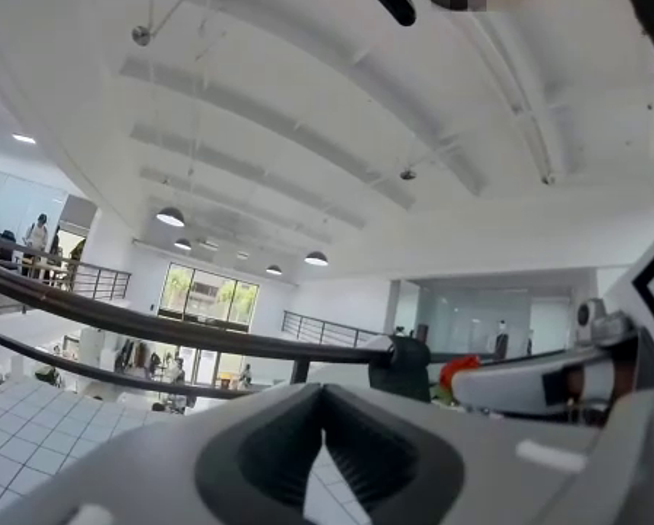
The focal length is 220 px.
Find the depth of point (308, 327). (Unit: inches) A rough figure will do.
Roughly 219 in from the viewpoint.
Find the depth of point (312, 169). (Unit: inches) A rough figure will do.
Roughly 156 in from the viewpoint.
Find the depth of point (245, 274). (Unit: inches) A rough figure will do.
Roughly 236 in from the viewpoint.
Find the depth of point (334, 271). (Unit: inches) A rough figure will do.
Roughly 231 in from the viewpoint.
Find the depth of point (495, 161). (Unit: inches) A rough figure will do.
Roughly 106 in from the viewpoint.
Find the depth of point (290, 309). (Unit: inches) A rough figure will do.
Roughly 254 in from the viewpoint.
